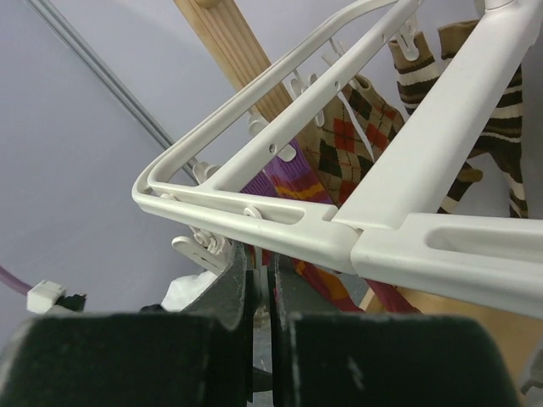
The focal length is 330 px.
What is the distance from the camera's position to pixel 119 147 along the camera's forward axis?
888mm

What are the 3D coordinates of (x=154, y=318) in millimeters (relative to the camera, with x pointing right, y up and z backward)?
(-12, -12, -35)

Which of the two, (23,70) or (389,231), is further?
(23,70)

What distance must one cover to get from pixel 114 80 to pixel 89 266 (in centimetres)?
48.1

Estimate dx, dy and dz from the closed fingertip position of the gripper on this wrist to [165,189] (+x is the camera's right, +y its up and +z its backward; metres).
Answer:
(-0.060, 0.030, -0.047)

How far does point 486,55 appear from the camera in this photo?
0.584ft

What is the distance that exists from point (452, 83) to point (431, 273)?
119 mm

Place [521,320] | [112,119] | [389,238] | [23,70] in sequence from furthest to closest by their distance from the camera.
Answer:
1. [112,119]
2. [23,70]
3. [521,320]
4. [389,238]

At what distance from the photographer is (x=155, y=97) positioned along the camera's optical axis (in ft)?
2.785

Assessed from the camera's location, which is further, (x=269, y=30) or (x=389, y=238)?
(x=269, y=30)

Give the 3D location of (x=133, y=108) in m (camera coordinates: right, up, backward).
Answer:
(-0.368, 0.261, -0.891)

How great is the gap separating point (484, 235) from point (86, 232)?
0.898m

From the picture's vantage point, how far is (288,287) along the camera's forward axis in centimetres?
9.3

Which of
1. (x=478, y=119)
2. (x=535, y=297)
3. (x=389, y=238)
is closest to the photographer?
(x=535, y=297)

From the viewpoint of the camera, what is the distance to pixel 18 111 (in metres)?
0.727

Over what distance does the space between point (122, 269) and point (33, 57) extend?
550 mm

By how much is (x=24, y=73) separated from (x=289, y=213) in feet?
2.864

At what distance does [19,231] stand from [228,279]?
827 mm

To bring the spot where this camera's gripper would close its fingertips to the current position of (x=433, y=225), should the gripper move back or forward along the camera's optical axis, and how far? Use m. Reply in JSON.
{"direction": "back", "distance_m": 0.043}

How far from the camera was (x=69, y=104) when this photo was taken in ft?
2.624

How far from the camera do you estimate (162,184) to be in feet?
0.660

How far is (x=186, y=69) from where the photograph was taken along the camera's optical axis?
2.369ft

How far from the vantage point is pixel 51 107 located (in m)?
0.773

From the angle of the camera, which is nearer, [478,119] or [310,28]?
[478,119]

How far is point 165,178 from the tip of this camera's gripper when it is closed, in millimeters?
108

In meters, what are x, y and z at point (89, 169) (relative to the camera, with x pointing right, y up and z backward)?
(-0.456, 0.089, -0.833)

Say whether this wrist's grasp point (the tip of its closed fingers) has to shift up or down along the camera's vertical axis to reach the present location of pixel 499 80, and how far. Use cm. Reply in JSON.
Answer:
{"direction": "up", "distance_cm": 8.4}
